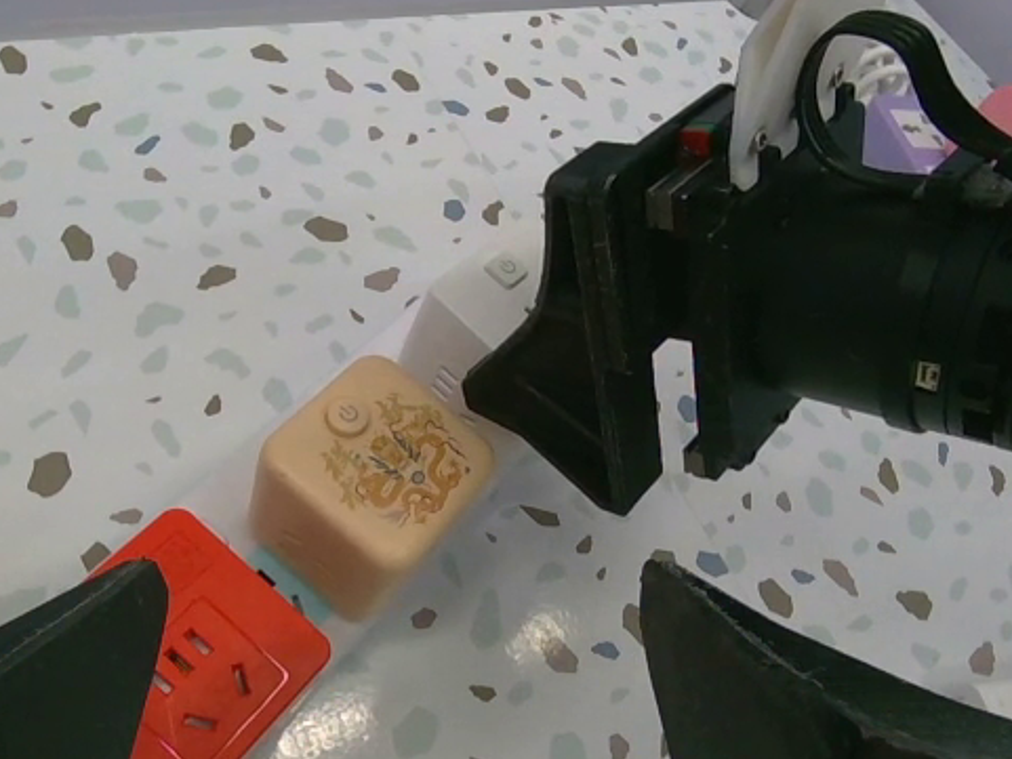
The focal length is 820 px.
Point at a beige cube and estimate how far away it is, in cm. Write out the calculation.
Position in the image: (373, 467)
Endpoints: (288, 564), (436, 398)
Apparent span = √((436 - 288)² + (564 - 398)²) = 222 px
True span ≈ 7.1 cm
Depth = focal length · true span / apparent span = 820 · 7.1 / 222 = 26.2 cm
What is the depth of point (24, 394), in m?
0.317
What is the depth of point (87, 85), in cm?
40.3
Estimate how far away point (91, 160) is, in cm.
38.1
